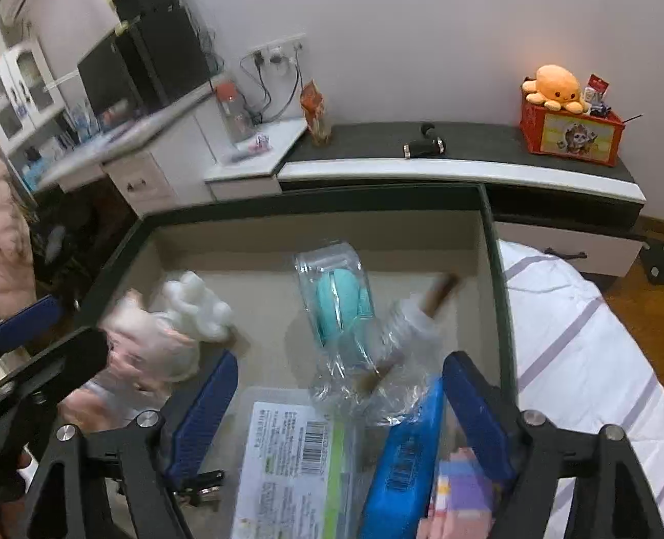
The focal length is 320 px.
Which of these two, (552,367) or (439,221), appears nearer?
(552,367)

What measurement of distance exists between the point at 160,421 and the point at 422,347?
3.73 inches

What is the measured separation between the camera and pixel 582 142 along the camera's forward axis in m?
0.676

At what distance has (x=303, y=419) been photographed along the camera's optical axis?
0.129 metres

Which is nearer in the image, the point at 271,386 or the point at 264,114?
the point at 271,386

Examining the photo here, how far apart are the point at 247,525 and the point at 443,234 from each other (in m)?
0.201

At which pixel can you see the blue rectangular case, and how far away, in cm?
[403,480], 11.0 cm

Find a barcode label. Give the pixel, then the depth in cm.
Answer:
(292, 474), 11.3 cm

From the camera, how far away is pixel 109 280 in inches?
8.59

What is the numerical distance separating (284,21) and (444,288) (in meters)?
1.163

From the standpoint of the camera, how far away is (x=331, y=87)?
1052mm

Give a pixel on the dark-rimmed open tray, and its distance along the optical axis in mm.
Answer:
(490,250), 154 mm

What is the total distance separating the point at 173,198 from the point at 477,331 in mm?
1056

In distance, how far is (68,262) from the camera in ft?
4.417

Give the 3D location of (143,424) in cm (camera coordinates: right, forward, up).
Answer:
(-5.0, 6.5, -4.0)

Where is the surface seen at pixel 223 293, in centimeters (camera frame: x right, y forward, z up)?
(-8.7, 24.1, -1.9)

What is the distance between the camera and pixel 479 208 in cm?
18.0

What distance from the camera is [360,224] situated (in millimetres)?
213

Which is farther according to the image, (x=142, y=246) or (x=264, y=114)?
(x=264, y=114)

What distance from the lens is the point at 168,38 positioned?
31.52 inches
